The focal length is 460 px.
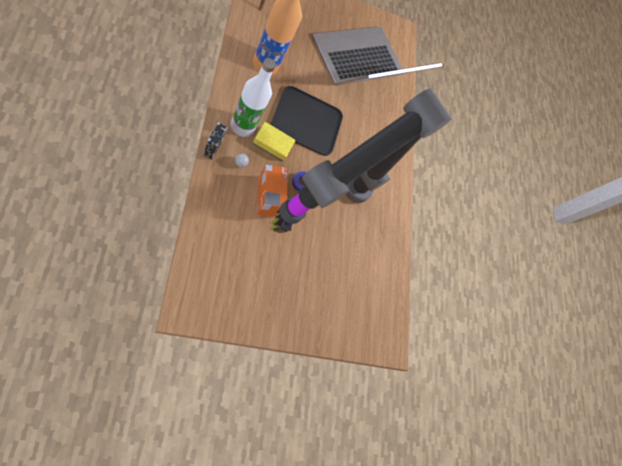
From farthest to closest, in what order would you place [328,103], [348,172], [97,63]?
1. [97,63]
2. [328,103]
3. [348,172]

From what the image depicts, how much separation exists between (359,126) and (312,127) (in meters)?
0.182

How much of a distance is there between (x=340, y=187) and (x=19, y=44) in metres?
2.080

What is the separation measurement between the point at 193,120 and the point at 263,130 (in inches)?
45.17

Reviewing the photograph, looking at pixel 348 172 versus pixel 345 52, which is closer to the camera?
pixel 348 172

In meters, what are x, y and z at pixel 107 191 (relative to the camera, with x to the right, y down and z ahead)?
(-0.944, -0.193, 2.128)

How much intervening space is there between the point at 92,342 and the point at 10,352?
29.2 centimetres

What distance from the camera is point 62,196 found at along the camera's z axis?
204.9 centimetres

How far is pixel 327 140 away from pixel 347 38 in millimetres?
447

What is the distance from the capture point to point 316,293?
132.3 centimetres

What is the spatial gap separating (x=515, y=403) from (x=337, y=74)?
206.5 centimetres

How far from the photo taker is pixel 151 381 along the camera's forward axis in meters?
1.940

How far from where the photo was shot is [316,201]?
98.6 centimetres

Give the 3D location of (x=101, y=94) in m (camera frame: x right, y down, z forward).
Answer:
(-1.037, -0.687, 2.267)

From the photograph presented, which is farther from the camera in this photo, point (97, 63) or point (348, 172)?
point (97, 63)

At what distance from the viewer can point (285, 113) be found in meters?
1.482

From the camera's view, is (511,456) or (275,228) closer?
(275,228)

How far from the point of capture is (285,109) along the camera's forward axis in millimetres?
1486

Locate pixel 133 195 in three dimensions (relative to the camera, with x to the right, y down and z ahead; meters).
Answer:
(-0.839, -0.178, 2.164)

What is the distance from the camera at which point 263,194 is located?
1.298 m

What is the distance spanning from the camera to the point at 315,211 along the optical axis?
140.8 centimetres

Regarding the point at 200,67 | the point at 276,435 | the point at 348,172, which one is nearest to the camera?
the point at 348,172

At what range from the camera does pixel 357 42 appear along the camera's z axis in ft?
5.530
